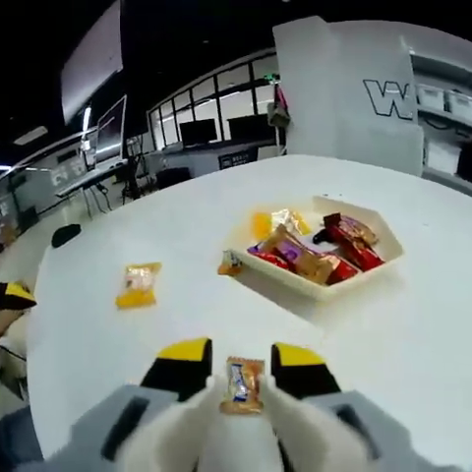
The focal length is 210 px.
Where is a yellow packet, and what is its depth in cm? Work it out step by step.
Pixel: (265, 223)
Edge pixels: (252, 227), (304, 220)
Span in pixels = sqrt((304 - 252)^2 + (227 - 220)^2) = 52 px
Physical span: about 7.4 cm
Distance from the camera = focal length * physical span / span in pixels = 210 * 7.4 / 52 = 29.9 cm
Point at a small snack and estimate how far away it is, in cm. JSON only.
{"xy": [241, 398], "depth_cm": 10.7}
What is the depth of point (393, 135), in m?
1.516
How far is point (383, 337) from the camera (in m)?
0.130
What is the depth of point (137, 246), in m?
0.315
